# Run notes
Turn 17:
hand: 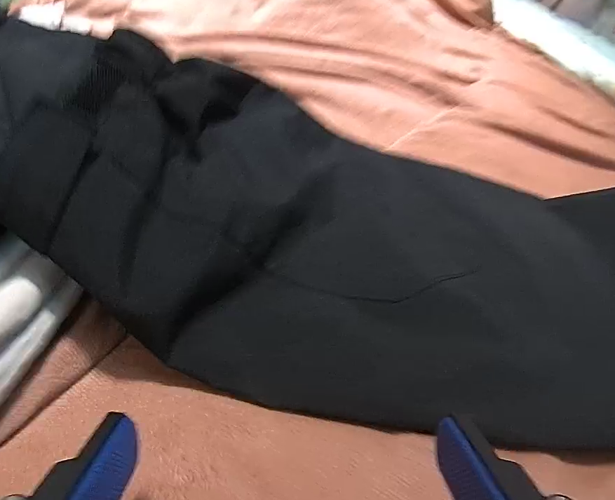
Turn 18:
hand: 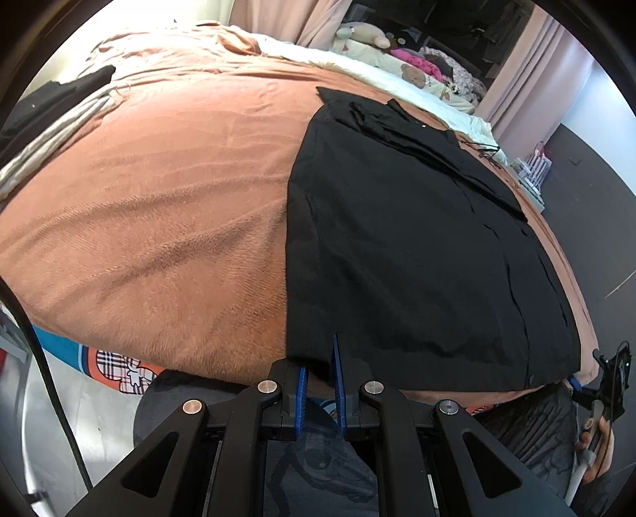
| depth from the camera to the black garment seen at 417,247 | 20.1 cm |
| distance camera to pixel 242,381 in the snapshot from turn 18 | 11.1 cm |
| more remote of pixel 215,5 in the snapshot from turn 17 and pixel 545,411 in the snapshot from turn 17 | pixel 215,5 in the snapshot from turn 17 |
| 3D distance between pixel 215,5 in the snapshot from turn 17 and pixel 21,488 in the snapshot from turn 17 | 41.2 cm |
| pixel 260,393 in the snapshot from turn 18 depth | 7.5 cm |
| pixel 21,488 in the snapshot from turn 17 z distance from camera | 11.0 cm |
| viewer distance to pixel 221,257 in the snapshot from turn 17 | 16.7 cm |
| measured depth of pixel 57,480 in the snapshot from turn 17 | 6.8 cm |
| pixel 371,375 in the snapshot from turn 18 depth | 8.7 cm |
